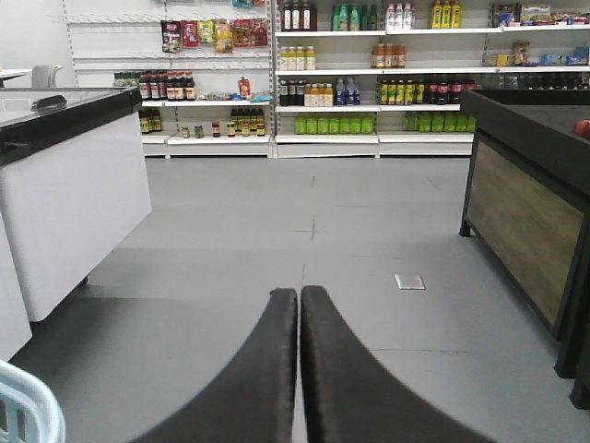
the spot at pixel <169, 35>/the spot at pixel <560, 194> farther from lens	the spot at pixel <169, 35>
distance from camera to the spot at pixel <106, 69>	4.19 m
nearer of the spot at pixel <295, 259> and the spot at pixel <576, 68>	the spot at pixel <295, 259>
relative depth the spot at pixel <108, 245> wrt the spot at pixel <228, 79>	-2.58 m
